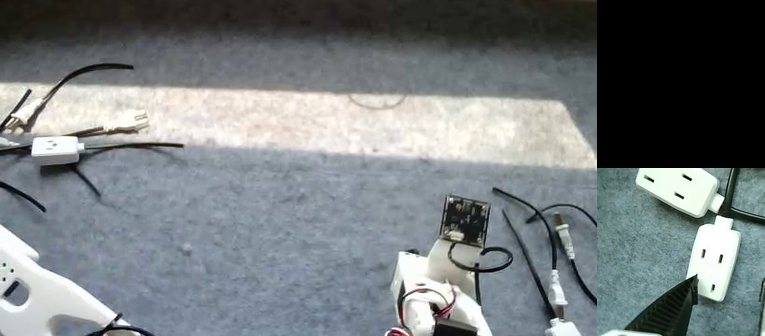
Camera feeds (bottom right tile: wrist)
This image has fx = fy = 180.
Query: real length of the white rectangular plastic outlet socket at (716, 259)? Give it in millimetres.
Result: close to 60mm
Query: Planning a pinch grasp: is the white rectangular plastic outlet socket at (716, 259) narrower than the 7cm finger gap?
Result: Yes.
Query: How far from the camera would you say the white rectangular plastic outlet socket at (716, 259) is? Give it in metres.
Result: Close to 0.131m.
